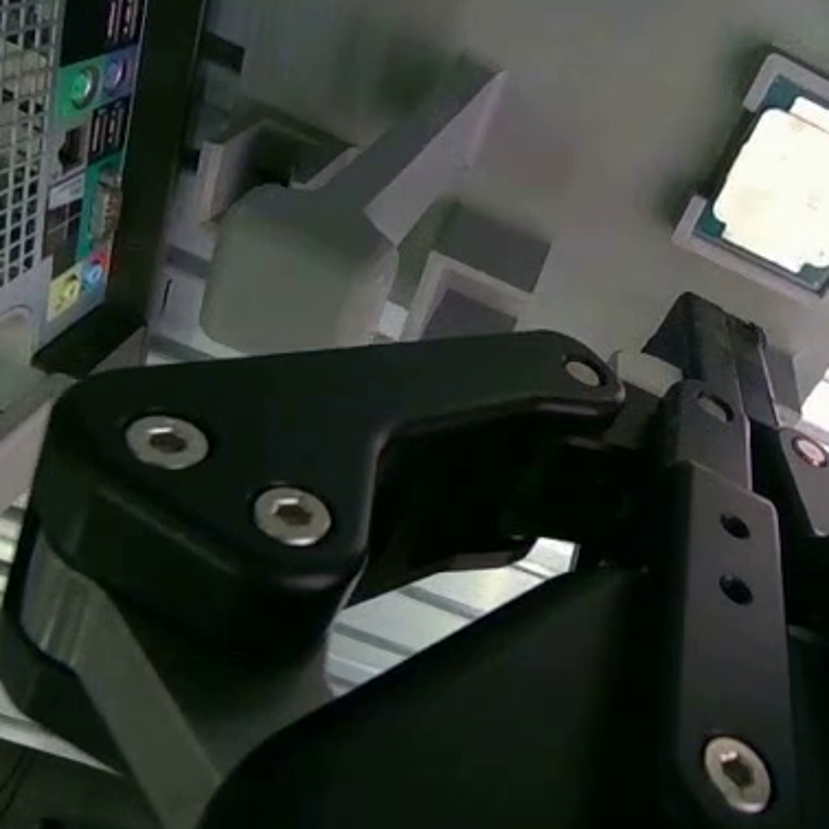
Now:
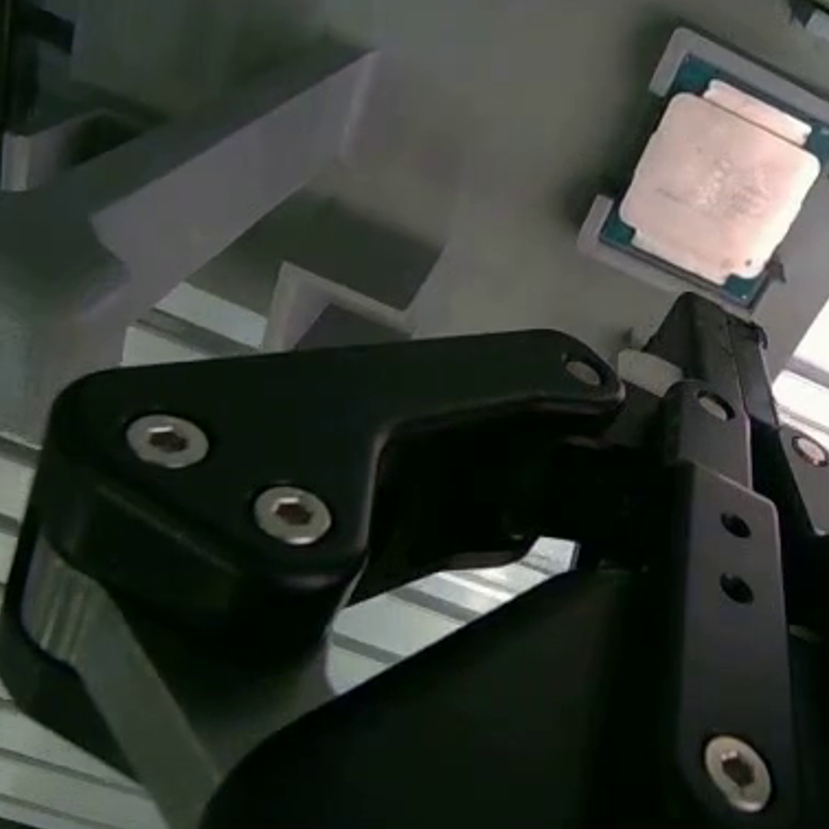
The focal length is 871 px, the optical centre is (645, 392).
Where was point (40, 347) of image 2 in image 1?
[344, 308]
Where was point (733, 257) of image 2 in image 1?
[808, 249]
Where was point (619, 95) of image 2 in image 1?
[716, 111]
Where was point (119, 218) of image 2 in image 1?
[379, 210]
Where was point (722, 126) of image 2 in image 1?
[804, 136]
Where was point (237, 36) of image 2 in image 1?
[387, 58]
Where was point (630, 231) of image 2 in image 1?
[721, 226]
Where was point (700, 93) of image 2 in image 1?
[787, 109]
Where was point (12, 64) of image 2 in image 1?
[192, 83]
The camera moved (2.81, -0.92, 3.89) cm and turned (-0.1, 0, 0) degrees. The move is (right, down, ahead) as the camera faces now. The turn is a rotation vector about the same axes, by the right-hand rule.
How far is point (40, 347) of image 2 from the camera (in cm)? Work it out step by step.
Same point in image 1: (344, 308)
Lens distortion: too large to triangulate
Estimated depth ≈ 11.6 cm
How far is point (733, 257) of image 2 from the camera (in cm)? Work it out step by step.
Same point in image 1: (808, 249)
Lens distortion: small
With the camera's turn undone = (808, 249) rotated by (0.1, 0, 0) degrees = (808, 247)
Parallax in x = 808 - 733 = 75 px
Pixels from centre = 808 - 645 = 163 px
Depth = (focal length × move right - pixels from centre × move ahead) / parallax = (871 × 2.81 - 163 × 3.89) / 75 = (2447.51 - 634.07) / 75 = 1813.44 / 75 = 24.2 cm
